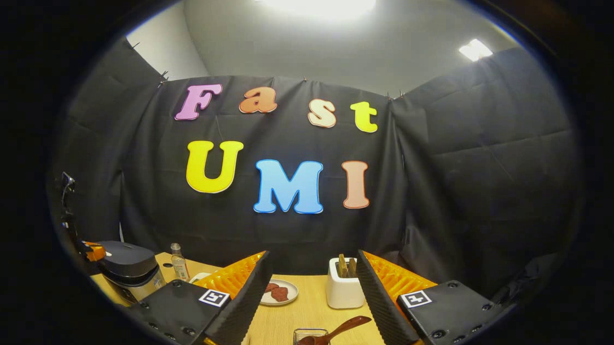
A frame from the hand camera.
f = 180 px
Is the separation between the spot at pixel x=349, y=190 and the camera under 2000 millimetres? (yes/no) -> Yes.
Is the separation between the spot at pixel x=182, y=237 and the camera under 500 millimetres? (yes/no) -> No.
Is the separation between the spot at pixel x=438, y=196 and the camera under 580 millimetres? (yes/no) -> No.
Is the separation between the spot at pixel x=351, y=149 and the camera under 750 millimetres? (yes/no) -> No.
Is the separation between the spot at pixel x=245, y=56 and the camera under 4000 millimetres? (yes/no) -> Yes.
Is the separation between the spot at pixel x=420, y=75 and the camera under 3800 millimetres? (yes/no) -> Yes.
